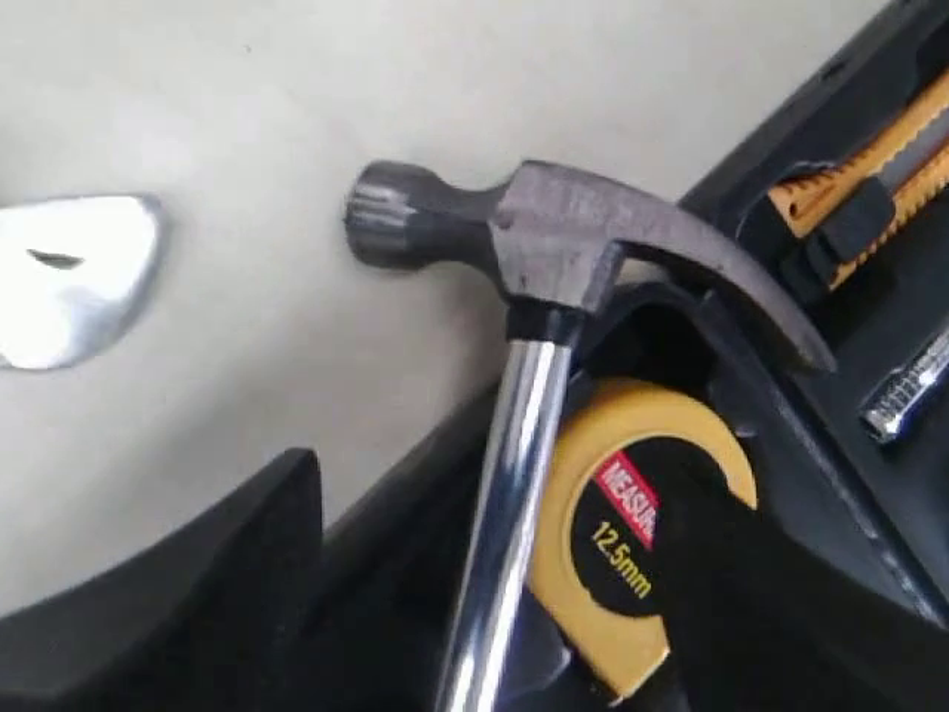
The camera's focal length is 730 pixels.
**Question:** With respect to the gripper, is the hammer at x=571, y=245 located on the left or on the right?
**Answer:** right

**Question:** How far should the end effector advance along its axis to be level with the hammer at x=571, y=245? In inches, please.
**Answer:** 1.0 in

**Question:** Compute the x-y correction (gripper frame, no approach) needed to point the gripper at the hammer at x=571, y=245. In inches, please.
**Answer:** 0.6 in to the right, then 1.7 in up

